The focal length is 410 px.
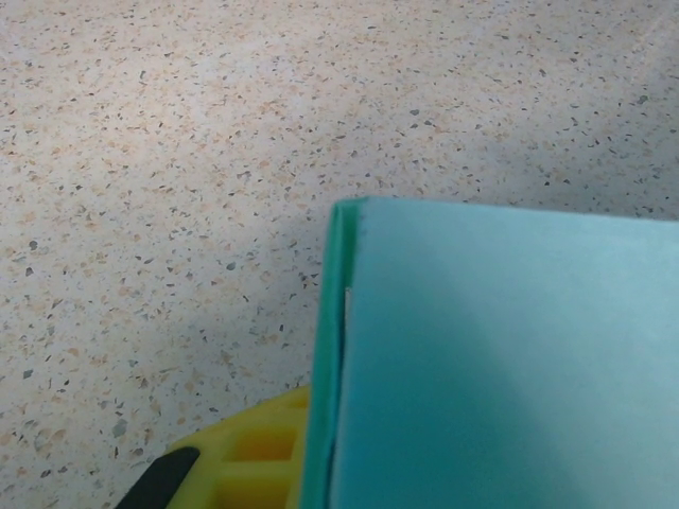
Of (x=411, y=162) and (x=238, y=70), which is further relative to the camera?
(x=238, y=70)

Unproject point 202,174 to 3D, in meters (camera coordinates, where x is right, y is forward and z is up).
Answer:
(-0.059, 0.176, 0.034)

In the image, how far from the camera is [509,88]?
200mm

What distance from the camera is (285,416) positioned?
7.4 cm

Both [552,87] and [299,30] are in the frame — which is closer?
[552,87]

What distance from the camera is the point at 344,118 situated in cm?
19.1

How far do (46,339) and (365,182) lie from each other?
0.131m

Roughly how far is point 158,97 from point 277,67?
0.061 metres

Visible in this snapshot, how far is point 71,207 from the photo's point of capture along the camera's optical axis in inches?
6.65

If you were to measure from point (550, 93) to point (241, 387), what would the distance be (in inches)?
7.50

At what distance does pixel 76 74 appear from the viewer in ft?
0.690

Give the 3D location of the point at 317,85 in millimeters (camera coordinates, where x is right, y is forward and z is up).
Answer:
(-11, 203, 83)

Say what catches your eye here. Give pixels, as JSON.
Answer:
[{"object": "upright panel", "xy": [499, 361]}]

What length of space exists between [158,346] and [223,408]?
3.2 cm

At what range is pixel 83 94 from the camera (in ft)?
0.666

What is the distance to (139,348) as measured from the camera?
0.139 meters

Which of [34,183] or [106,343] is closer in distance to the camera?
[106,343]

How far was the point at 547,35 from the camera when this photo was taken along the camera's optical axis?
22.0cm
